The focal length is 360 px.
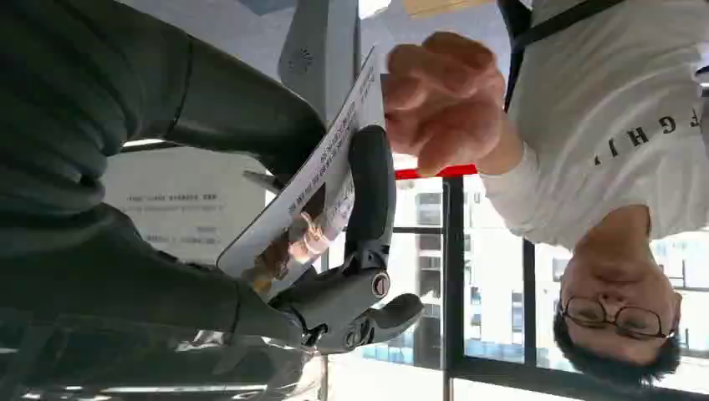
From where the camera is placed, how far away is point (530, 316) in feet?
8.215

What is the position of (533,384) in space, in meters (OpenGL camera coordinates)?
(1.197, -1.218, -2.401)

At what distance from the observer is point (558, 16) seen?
2.203 ft

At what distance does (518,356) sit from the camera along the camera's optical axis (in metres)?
2.479

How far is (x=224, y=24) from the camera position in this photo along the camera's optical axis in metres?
1.792

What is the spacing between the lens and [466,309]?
8.874ft

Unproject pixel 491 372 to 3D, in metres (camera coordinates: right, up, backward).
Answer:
(0.958, -1.193, -2.531)

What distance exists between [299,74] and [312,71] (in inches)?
1.89

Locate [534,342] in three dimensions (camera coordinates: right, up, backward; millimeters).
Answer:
(1229, -953, -2459)

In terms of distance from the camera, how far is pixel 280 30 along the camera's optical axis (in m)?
1.850

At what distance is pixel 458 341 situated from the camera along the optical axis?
2.666m

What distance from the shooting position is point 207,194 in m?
2.592

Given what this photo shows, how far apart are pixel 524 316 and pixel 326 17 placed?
232.3cm

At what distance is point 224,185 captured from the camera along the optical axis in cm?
253.8
